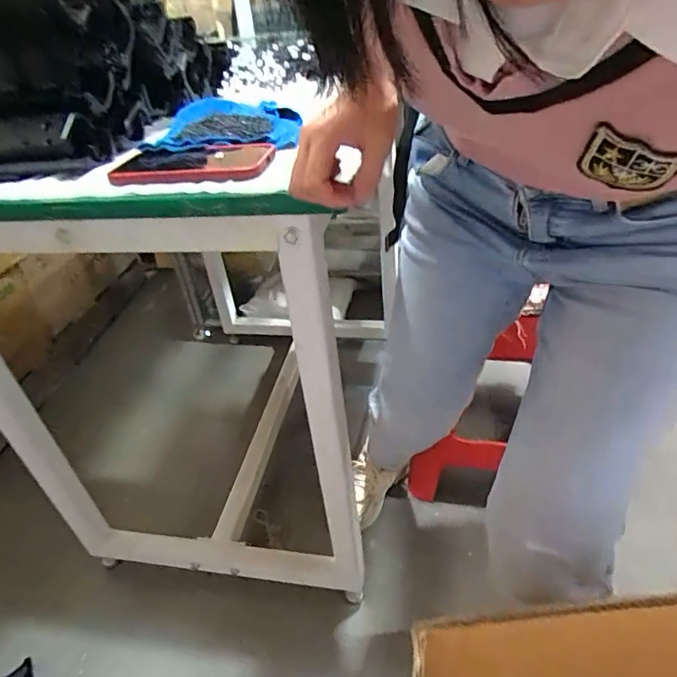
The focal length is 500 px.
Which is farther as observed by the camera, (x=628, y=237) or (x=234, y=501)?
(x=234, y=501)

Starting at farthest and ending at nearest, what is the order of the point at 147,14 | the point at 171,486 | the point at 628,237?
the point at 171,486
the point at 147,14
the point at 628,237

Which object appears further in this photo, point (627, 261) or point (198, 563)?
point (198, 563)

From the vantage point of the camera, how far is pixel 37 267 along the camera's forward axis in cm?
141.2

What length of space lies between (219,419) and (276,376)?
0.34m

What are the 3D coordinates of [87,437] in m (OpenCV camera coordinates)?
(-0.807, 0.318, 1.608)

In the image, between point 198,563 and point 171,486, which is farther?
point 171,486

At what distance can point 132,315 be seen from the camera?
185.4 centimetres

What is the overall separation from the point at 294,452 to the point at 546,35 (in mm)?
1133

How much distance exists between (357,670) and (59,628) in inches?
22.61

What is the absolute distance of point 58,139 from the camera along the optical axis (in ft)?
1.76

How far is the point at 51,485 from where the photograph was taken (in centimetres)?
89.4

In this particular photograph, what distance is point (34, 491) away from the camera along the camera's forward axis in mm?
1425

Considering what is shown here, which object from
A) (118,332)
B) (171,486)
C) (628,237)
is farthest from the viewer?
(118,332)

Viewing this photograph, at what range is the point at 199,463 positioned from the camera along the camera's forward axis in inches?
57.94

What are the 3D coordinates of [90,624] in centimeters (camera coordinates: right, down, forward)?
(-47.2, 54.4, 95.3)

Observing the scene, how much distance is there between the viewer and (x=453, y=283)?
56.5cm

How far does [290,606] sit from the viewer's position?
935 mm

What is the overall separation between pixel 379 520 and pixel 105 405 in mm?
1105

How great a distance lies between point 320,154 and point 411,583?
0.87 meters

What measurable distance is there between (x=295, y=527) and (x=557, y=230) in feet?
2.83

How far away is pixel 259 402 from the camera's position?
136.0 centimetres

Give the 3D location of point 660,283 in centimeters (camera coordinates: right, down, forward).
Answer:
(28.4, -4.8, 44.1)
